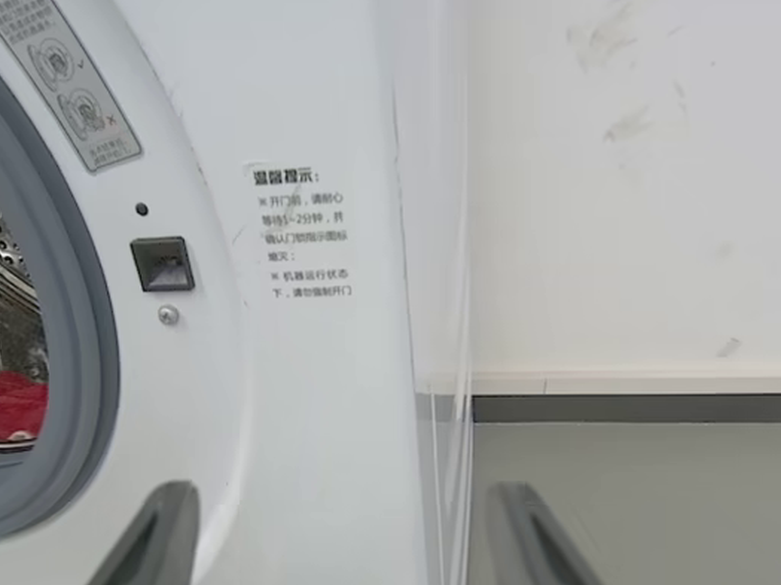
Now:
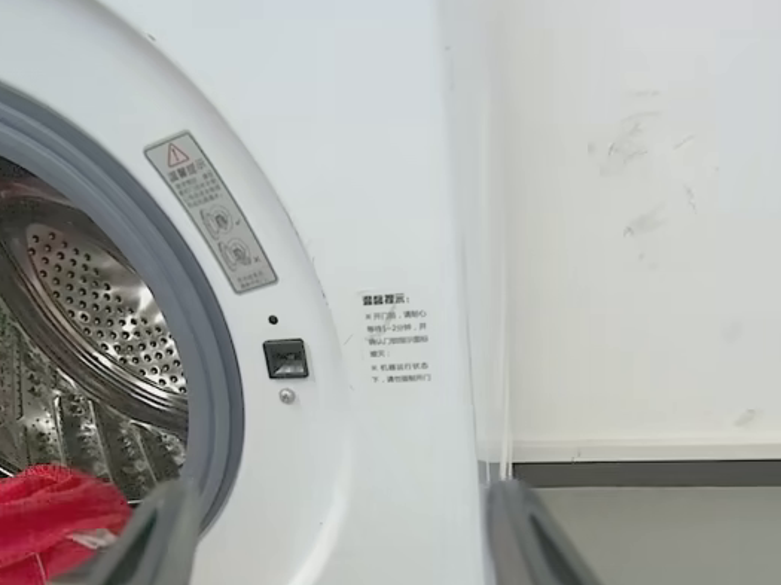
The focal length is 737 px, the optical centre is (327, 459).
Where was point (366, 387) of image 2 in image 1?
[266, 303]
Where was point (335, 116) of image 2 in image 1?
out of view
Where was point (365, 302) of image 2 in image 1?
[257, 181]
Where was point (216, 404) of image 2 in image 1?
[78, 325]
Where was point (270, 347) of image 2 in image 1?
[141, 248]
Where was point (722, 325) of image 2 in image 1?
[707, 244]
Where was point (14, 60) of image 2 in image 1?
out of view
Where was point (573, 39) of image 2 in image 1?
out of view
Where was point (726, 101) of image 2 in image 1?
out of view
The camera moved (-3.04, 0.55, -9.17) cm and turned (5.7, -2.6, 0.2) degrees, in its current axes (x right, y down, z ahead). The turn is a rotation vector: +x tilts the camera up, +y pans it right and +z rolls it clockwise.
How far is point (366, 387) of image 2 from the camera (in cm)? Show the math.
In image 1: (266, 303)
Lens distortion: small
With the camera's turn undone = (266, 303) rotated by (-5.7, 2.6, -0.2) degrees = (300, 379)
Disparity in x = 300 - 366 = -66 px
Pixels from centre = 300 - 327 = -27 px
Depth = (focal length × move right - pixels from centre × move ahead) / disparity = (737 × (-3.04) - (-27) × (-9.17)) / (-66) = (-2240.48 - 247.59) / (-66) = -2488.07 / (-66) = 37.7 cm
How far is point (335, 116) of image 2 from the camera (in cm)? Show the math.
In image 1: out of view, so can't triangulate
Estimated depth ≈ 30.8 cm
